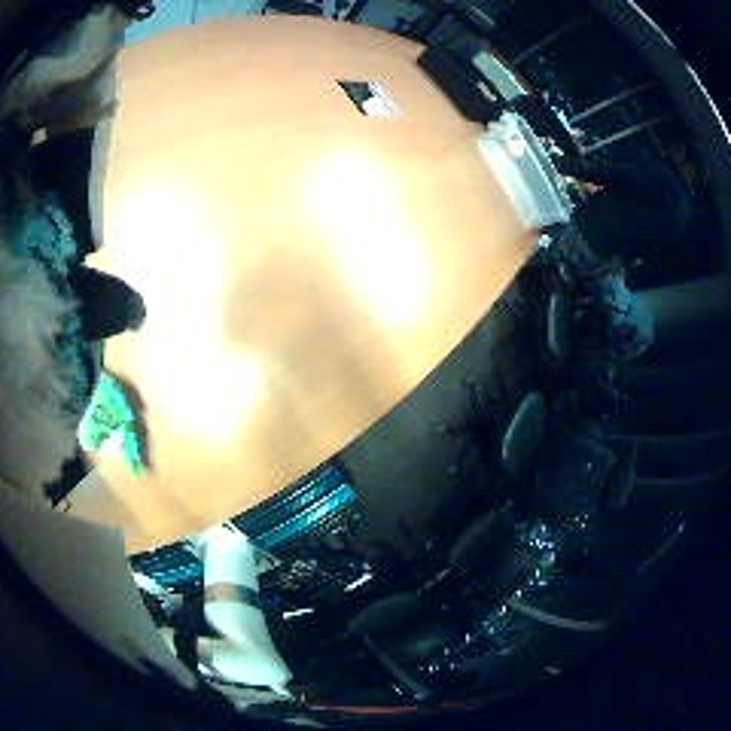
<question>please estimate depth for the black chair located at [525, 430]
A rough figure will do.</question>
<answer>About 40 inches.</answer>
